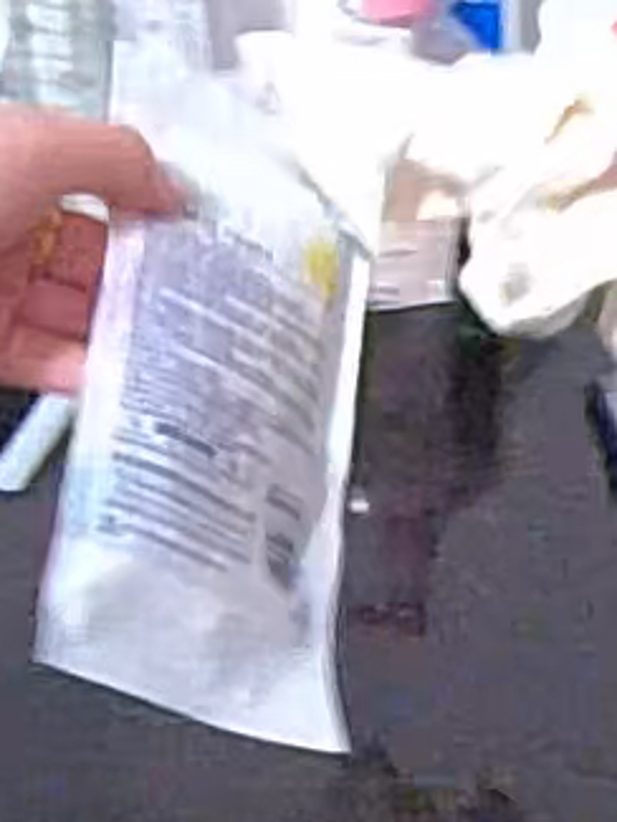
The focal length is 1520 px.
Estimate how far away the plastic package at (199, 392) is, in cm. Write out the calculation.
Endpoints: (176, 44), (149, 703)
True size ≈ 17.2 cm
Apparent size = √((176 − 149)² + (703 − 44)²) = 660 px
Distance from the camera = focal length × true size / apparent size = 1520 × 17.2 / 660 = 39.6 cm
